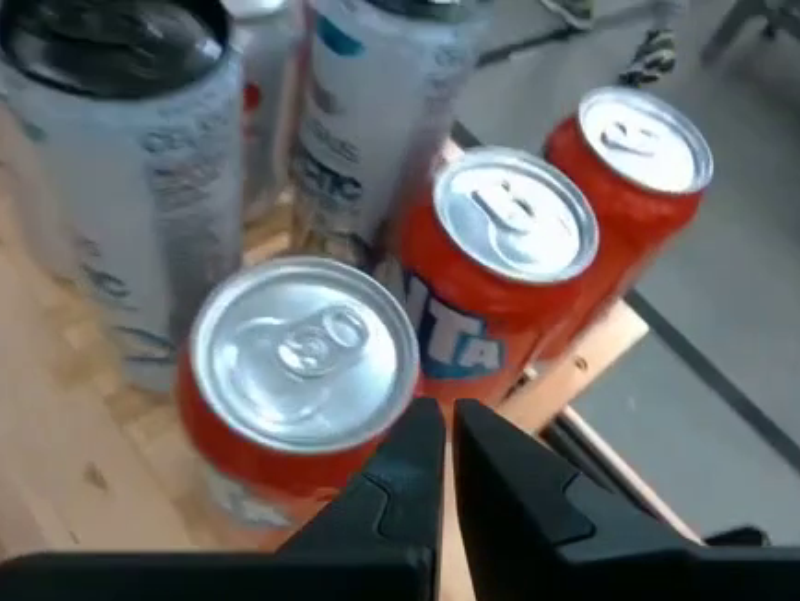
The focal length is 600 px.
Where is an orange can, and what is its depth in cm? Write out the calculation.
Position in the image: (493, 247)
Opposite edges: (403, 216), (552, 329)
Apparent span = sqrt((552 - 403)**2 + (329 - 216)**2) = 187 px
Real span ~ 5.9 cm
Distance from the camera = focal length * real span / apparent span = 600 * 5.9 / 187 = 18.9 cm
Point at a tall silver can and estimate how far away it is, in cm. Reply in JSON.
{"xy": [395, 47], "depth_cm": 18.0}
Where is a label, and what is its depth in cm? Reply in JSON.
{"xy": [461, 349], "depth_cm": 19.5}
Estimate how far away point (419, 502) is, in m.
0.068
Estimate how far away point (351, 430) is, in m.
0.140
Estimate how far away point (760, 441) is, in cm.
153.9
